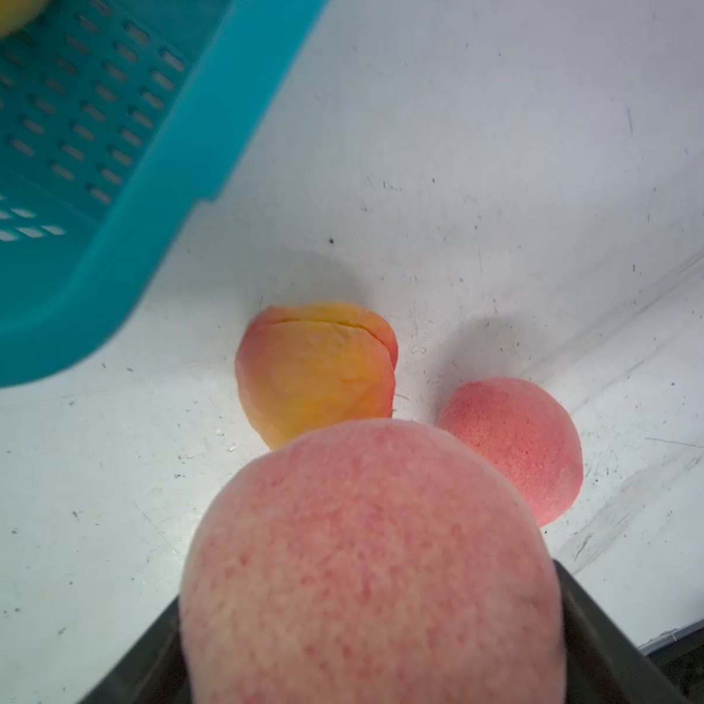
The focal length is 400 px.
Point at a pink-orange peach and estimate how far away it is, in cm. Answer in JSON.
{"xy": [405, 602], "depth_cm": 5.8}
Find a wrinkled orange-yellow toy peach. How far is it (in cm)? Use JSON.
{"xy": [319, 353], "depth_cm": 14.7}
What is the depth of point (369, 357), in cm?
15.0
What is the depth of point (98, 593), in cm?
19.5
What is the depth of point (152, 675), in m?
0.061
